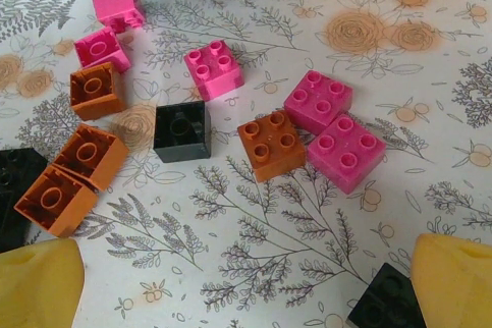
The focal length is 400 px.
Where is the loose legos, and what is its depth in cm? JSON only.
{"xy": [214, 70], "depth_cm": 27.1}
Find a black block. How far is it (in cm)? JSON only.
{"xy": [390, 308], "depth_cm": 17.5}
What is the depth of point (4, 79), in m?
0.327
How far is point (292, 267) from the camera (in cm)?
21.1
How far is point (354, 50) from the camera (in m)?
0.285
